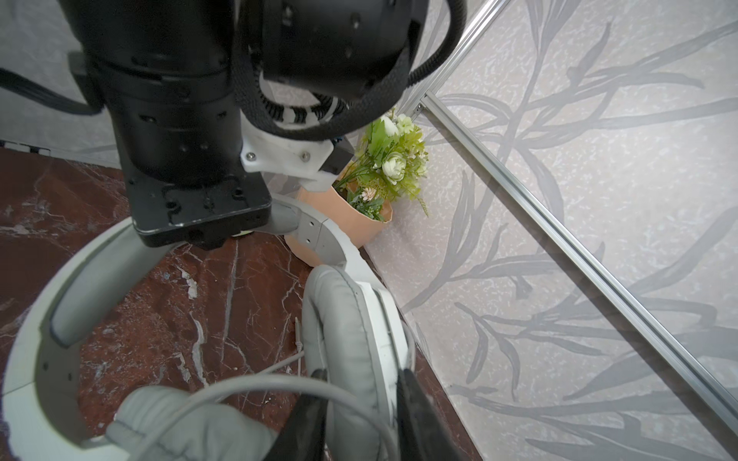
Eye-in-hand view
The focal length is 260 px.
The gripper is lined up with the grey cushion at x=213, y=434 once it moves 0.06 m to the left and 0.03 m down.
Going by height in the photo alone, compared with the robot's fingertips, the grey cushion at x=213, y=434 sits lower.
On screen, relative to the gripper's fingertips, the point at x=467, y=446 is lower.
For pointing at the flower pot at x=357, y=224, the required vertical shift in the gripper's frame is down.
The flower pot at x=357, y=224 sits 0.48 m from the camera.
